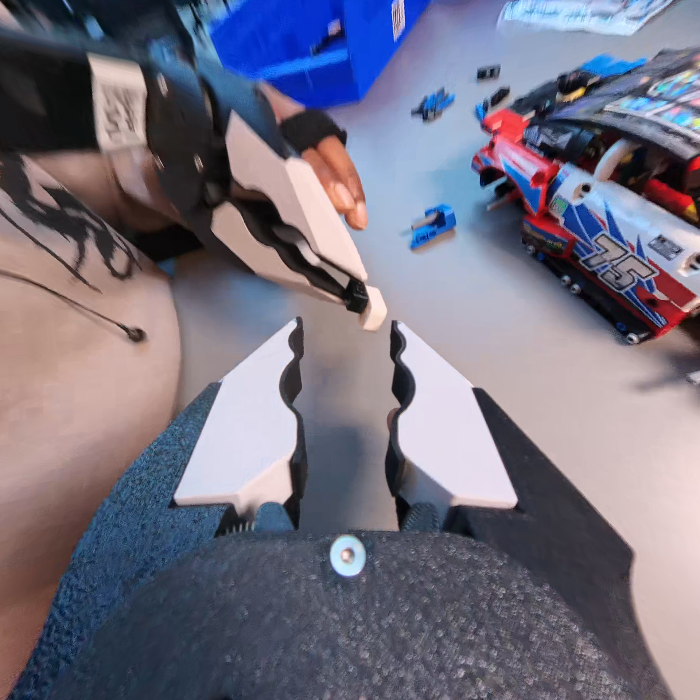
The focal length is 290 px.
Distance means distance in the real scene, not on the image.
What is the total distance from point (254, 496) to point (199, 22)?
203.05 inches

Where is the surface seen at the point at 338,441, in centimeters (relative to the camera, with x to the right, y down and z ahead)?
(-0.7, 5.8, 18.5)

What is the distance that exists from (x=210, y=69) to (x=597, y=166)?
206 mm

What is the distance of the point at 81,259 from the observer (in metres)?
0.253

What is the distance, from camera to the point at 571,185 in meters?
0.165

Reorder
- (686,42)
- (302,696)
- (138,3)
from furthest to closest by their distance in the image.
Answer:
(138,3), (686,42), (302,696)

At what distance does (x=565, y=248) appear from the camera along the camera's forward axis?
7.02 inches

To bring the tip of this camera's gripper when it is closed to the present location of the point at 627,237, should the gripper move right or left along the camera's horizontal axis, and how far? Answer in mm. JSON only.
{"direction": "right", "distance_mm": 137}

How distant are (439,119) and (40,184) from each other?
38.2 cm

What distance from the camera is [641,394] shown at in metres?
0.147

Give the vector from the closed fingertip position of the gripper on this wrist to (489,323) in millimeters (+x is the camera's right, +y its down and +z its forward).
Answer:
(90, -3, 37)

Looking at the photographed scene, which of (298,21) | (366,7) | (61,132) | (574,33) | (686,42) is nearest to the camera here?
(61,132)

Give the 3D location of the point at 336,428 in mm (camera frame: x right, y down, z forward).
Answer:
(-9, 51, 190)

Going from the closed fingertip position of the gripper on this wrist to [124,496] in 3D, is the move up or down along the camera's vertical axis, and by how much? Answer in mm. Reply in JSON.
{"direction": "down", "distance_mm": 45}

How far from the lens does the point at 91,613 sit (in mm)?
46

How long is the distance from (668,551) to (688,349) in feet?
0.318

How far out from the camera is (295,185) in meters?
0.140

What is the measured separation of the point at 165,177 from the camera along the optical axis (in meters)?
0.184

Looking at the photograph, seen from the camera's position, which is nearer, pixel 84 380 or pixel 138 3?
pixel 84 380

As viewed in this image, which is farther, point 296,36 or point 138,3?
point 138,3

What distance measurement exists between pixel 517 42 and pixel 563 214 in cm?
31.8

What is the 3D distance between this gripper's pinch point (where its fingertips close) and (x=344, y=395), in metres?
0.065

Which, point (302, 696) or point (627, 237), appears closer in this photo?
point (302, 696)

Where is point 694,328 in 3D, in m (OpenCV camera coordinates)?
(0.179, -0.011, 0.153)

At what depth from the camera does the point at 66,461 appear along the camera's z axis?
164 mm

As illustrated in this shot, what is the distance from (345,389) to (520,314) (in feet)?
0.400

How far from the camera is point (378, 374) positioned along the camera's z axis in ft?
0.649
